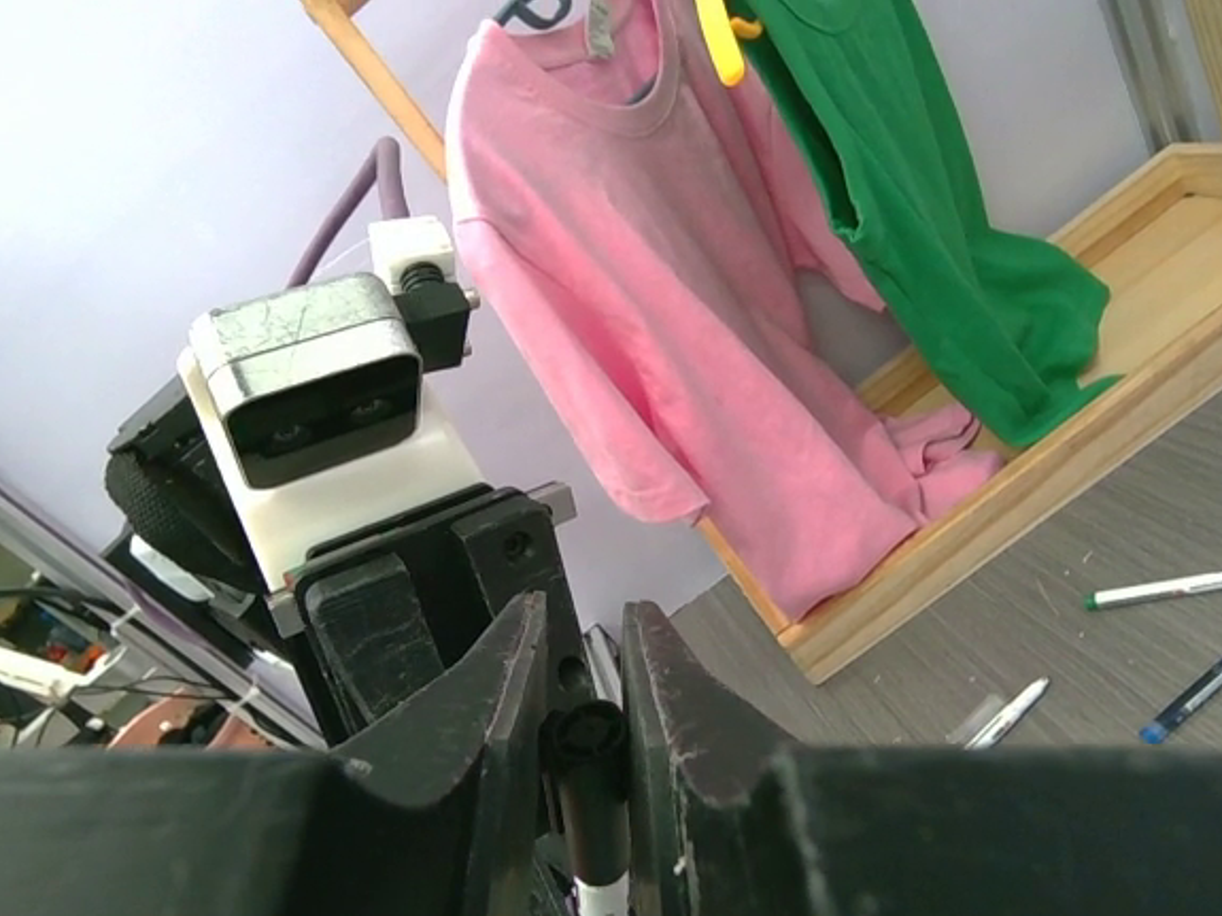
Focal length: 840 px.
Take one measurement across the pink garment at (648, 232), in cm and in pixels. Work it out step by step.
Physical size ~ 42.4 cm
Endpoints: (524, 37), (865, 573)
Apparent size = sqrt((865 - 524)**2 + (573 - 37)**2) = 635 px
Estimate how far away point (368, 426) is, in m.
0.19
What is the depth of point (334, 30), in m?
0.48
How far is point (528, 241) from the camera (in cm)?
47.0
